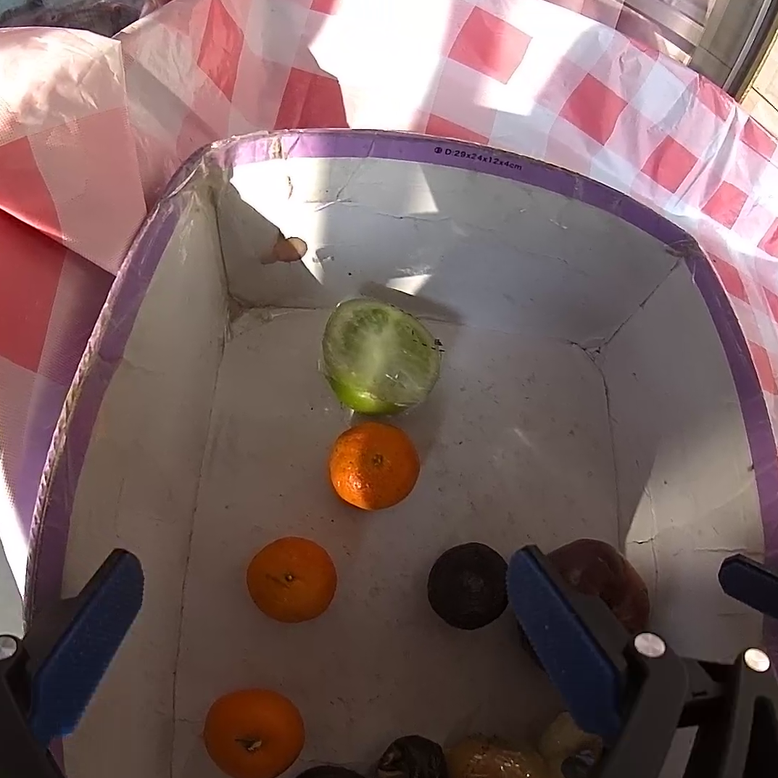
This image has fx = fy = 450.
Q: How wide is the firm orange at [374, 466] from the gripper's point of view (m)? Just the number.
A: 0.041
Q: So how far away from us is the firm orange at [374, 466] in this picture (m)? Just the number.
A: 0.194
